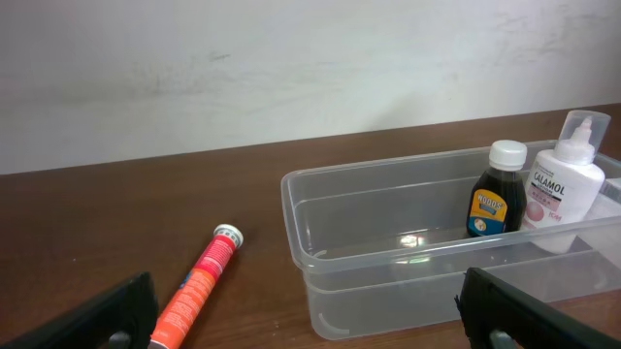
**With pixel rows counted downward from the top edge, which has the larger row number, the orange tube or the white bottle located at 566,177?
(1) the white bottle
(2) the orange tube**
2

**Which side edge of the image is the white bottle located at 566,177 not nearer to than the orange tube, right or left?
(1) right
(2) left**
2

**Which half of the photo could you skip when looking for the orange tube, left or right?
(1) right
(2) left**
1

**Scanning the photo bottom row first and moving up, which gets encountered earlier, the orange tube or the dark bottle located at 497,202?
(1) the dark bottle
(2) the orange tube**
2

